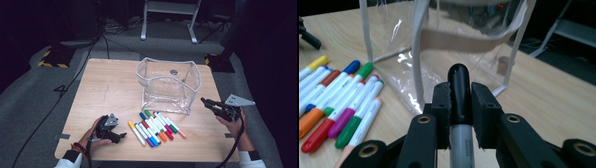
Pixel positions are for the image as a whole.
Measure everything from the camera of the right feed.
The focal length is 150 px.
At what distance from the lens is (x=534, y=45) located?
6.104 ft

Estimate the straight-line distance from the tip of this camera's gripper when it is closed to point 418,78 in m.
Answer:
0.06

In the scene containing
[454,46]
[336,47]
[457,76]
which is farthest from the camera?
[336,47]

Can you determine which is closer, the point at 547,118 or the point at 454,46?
the point at 454,46

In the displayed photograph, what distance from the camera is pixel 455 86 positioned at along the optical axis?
0.323 feet

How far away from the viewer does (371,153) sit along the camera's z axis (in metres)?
0.06

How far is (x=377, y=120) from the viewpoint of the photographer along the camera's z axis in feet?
0.80

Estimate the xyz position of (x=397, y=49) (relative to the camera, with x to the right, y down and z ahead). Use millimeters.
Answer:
(-128, -90, 393)

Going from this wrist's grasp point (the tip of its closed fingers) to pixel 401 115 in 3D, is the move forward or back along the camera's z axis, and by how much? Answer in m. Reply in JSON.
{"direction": "forward", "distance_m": 0.144}

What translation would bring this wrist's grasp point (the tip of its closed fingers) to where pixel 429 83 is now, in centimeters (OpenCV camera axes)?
(-4.6, -1.2, 20.6)

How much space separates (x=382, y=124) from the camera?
9.46 inches

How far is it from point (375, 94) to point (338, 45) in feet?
0.74

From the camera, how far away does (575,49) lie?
1.76 m

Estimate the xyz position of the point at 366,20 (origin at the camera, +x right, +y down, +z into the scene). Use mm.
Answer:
(-141, -112, 265)

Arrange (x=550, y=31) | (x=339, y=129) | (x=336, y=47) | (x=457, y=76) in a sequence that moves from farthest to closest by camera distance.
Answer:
(x=550, y=31), (x=336, y=47), (x=339, y=129), (x=457, y=76)

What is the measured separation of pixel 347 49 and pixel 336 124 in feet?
0.78

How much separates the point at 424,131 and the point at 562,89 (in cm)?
39.0

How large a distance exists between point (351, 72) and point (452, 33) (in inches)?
10.41

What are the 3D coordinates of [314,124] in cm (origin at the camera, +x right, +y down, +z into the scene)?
(-19.8, 6.0, 22.7)

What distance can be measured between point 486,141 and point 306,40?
46.0cm

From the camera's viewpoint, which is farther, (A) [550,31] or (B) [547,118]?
(A) [550,31]

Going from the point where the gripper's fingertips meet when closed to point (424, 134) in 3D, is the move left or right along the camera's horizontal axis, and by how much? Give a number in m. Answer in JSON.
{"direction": "left", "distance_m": 0.018}

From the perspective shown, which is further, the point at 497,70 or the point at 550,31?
the point at 550,31

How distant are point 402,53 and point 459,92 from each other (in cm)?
32.5

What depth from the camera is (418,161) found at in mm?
47

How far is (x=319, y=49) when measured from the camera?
366mm

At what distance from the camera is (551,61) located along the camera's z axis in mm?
1660
